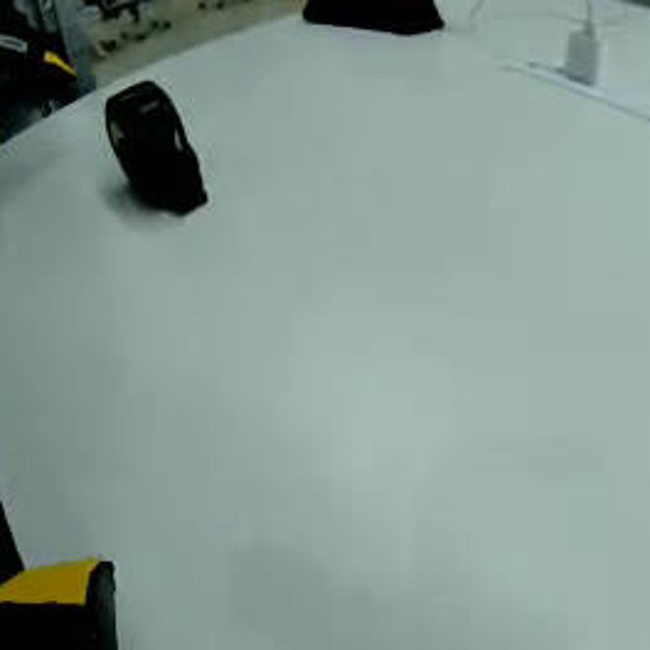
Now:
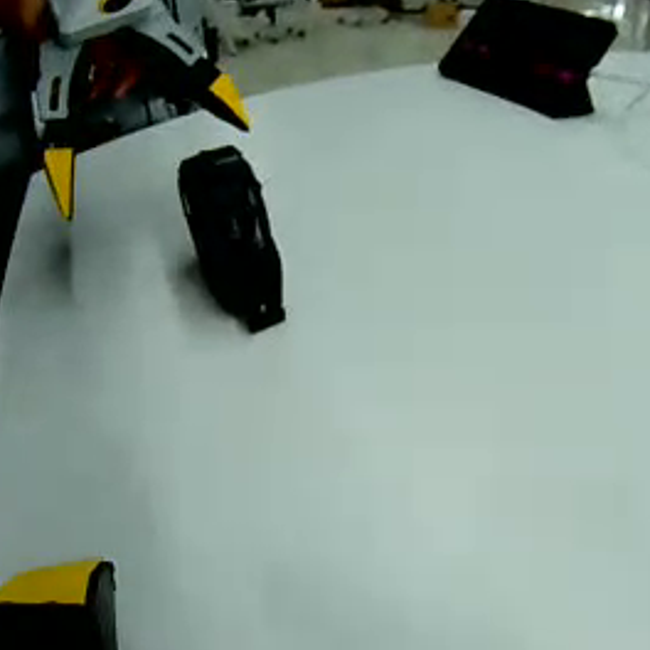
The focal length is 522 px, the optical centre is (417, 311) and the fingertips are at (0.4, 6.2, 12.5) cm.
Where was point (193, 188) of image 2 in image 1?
[119, 117]
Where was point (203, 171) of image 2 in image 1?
[127, 101]
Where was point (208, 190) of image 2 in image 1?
[133, 112]
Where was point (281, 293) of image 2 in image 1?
[202, 183]
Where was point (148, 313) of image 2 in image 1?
[93, 229]
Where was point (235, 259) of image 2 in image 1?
[158, 167]
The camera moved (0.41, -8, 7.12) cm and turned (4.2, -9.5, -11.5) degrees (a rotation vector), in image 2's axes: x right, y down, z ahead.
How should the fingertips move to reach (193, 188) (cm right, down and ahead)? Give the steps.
Same point in image 1: (119, 117)
Lens distortion: too large to triangulate
Depth ≈ 28.8 cm
Right of the camera ≈ -13.5 cm
Down from the camera ≈ -7.5 cm
Offset = (right, down, depth) - fingertips = (-13.5, -7.5, 28.8) - (0.4, 6.2, 12.5) = (-13.9, -13.7, 16.3) cm
If I closed now, would that point be between the fingertips? no
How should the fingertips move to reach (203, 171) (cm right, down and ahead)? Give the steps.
Same point in image 1: (127, 101)
Lens distortion: too large to triangulate
Depth ≈ 28.7 cm
Right of the camera ≈ -12.9 cm
Down from the camera ≈ -8.5 cm
Offset = (right, down, depth) - fingertips = (-12.9, -8.5, 28.7) - (0.4, 6.2, 12.5) = (-13.3, -14.7, 16.2) cm
If I closed now, would that point be between the fingertips? no
